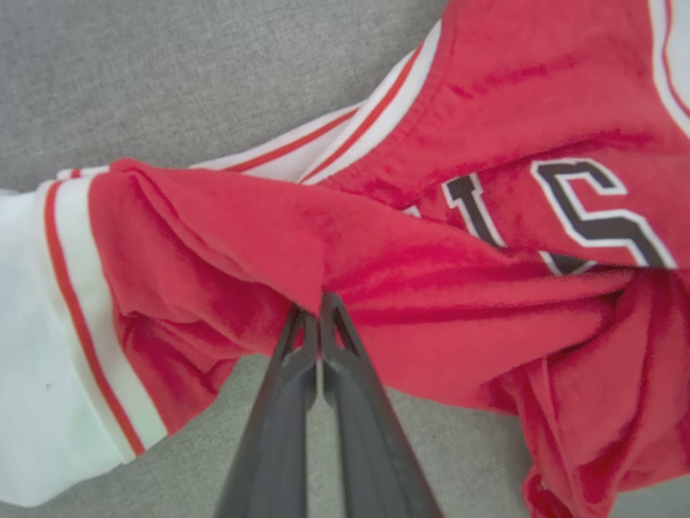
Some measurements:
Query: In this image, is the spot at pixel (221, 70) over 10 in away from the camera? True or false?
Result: False
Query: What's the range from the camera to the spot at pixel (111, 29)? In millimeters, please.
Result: Roughly 130 mm
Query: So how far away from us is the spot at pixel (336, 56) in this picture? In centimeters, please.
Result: Roughly 13.7 cm
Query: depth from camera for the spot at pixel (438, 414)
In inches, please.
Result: Roughly 6.2 in
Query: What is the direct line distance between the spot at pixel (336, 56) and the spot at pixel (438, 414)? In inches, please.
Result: Roughly 6.2 in
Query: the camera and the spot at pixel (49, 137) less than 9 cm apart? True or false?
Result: False
